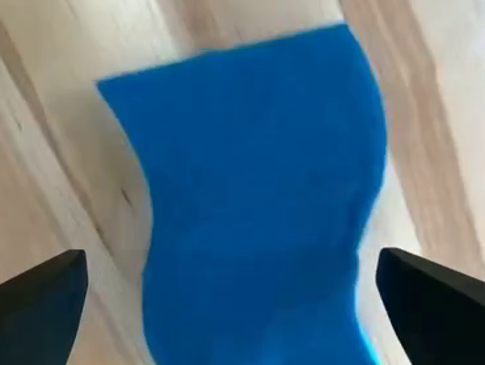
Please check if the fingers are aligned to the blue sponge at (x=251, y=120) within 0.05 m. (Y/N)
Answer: Y
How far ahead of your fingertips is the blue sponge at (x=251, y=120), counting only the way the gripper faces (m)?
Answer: 0.019 m
